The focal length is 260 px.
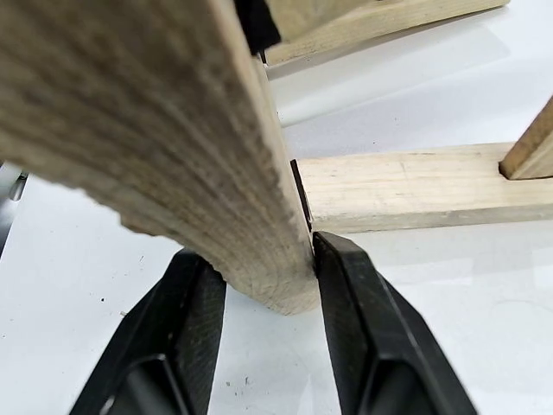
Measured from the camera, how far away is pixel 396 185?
0.401 ft

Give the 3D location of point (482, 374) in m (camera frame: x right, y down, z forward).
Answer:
(0.090, 0.065, 0.112)

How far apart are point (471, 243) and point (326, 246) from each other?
102mm

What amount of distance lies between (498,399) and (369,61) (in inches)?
8.70

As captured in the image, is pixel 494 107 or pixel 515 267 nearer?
pixel 515 267

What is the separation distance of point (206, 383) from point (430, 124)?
0.617 feet

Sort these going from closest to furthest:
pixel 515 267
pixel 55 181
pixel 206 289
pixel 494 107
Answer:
pixel 55 181
pixel 206 289
pixel 515 267
pixel 494 107

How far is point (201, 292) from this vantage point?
2.59 inches

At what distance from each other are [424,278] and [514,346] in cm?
4.4

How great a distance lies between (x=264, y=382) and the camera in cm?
11.7

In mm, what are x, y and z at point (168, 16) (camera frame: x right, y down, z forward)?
(-13, -25, 32)

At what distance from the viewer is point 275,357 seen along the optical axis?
121mm

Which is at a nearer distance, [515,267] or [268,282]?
[268,282]

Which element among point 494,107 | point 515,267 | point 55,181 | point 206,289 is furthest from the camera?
point 494,107

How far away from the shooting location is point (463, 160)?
123mm

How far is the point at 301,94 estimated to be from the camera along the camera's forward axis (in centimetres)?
20.2

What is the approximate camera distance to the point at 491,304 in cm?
12.2

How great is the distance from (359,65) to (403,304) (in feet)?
0.671

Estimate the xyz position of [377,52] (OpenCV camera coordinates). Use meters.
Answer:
(0.081, -0.135, 0.206)

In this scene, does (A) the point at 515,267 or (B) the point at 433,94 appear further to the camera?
(B) the point at 433,94

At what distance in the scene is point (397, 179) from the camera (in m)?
0.123

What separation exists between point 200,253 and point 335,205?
7.6cm

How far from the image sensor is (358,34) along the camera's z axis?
0.198m
